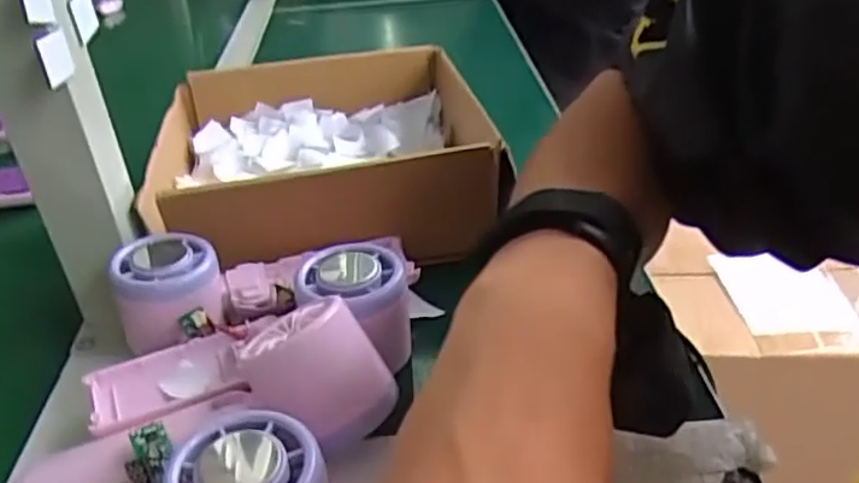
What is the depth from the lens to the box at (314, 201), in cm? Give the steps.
Edge pixels: (146, 168), (511, 165)
Real span across the line of sight: about 25.7 cm
Span in pixels = sqrt((511 - 146)^2 + (168 - 165)^2) = 365 px
Focal length: about 720 px
Depth = focal length * real span / span in pixels = 720 * 25.7 / 365 = 50.7 cm
